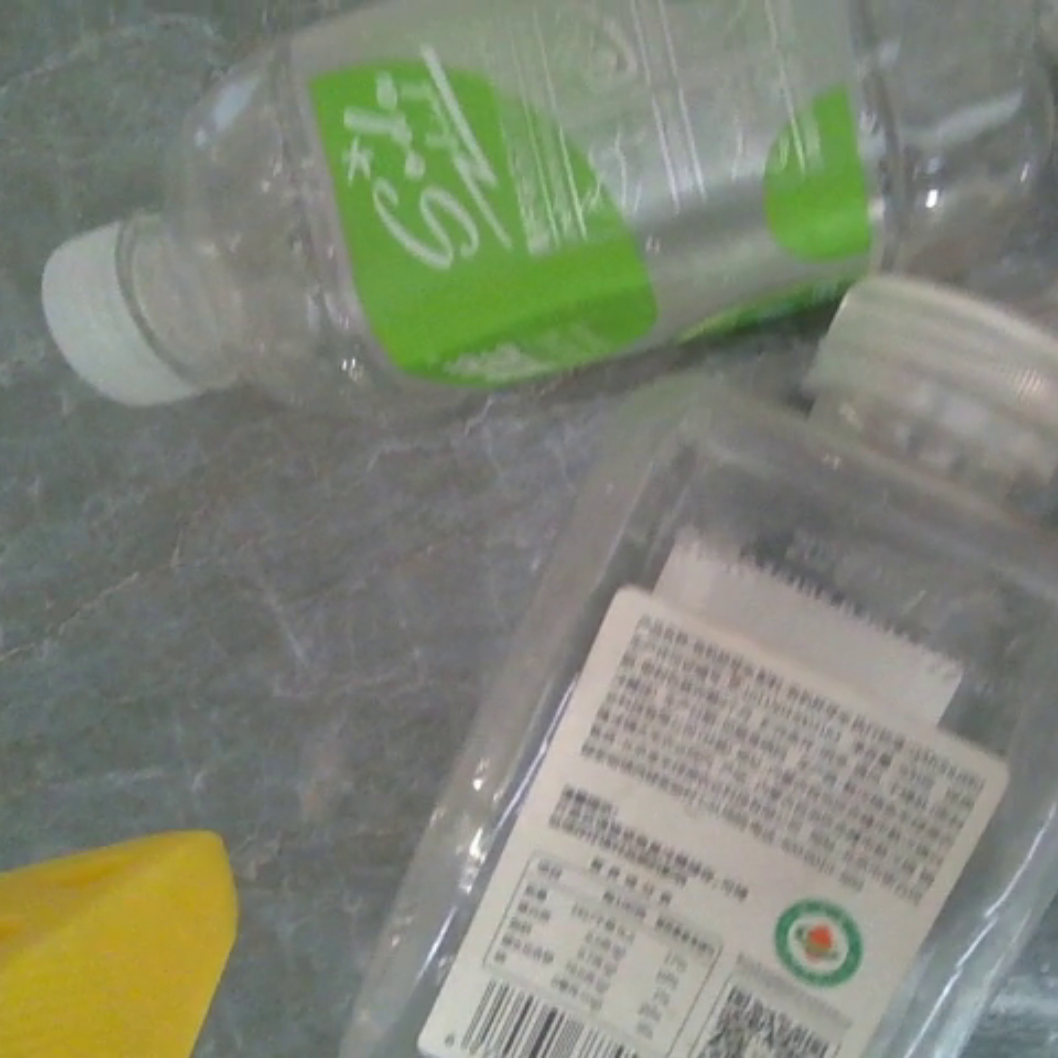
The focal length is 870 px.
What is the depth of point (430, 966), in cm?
13.7
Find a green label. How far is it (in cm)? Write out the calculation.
Pixel: (499, 270)
Opposite edges: (450, 68), (525, 377)
Size in the image = √((525 - 450)² + (377 - 68)²) = 318 px
True size ≈ 4.3 cm
Distance = focal length · true size / size in the image = 870 · 4.3 / 318 = 11.8 cm
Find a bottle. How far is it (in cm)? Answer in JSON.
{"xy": [439, 197], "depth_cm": 11.9}
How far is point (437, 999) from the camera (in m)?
0.137
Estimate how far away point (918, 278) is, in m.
0.126
